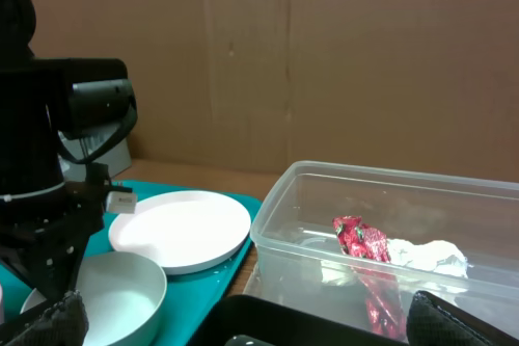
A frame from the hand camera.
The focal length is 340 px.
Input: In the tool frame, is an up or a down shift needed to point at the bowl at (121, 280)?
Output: down
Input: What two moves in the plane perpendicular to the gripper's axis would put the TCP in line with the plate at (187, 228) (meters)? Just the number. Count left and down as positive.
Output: (0.083, 0.179)
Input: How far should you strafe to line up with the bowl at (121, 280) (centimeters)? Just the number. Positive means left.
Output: 12.8
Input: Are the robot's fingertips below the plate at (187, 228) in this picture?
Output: yes
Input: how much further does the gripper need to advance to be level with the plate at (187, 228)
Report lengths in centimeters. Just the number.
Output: 33.0
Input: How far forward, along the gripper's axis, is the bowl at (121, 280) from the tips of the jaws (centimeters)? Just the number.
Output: 19.9
